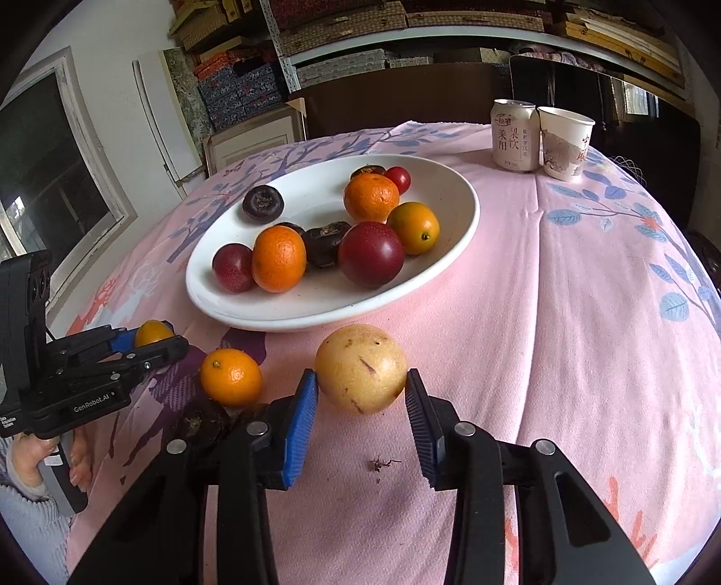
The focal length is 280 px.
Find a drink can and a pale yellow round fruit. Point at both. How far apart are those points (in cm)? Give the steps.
Drink can: pixel (514, 135), depth ≈ 24.3 cm
Pale yellow round fruit: pixel (361, 368), depth ≈ 10.8 cm
Offset across the image ≈ 28.7 cm
Depth offset = 24.3 - 10.8 = 13.5 cm
Total distance = √(offset across the image² + depth offset²) = √(28.7² + 13.5²) = 31.7 cm
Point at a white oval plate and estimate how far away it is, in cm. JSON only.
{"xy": [432, 270], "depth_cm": 14.1}
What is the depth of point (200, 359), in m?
0.185
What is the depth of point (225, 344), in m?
0.189
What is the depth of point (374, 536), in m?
0.090
